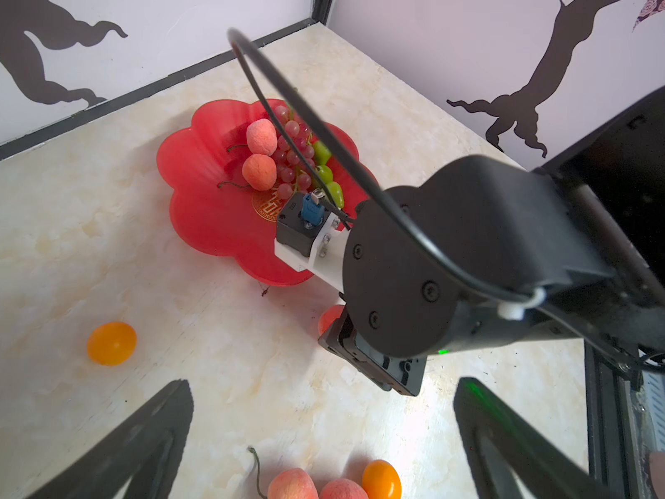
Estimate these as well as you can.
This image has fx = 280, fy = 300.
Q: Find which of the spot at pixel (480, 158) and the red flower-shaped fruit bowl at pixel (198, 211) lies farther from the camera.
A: the red flower-shaped fruit bowl at pixel (198, 211)
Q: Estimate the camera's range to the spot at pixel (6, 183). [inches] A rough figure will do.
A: 10 in
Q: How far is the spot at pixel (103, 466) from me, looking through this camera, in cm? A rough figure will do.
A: 6 cm
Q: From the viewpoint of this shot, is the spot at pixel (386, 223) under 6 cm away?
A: no
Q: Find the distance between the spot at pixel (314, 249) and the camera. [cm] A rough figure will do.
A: 19 cm
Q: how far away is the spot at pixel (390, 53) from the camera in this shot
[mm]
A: 669 mm
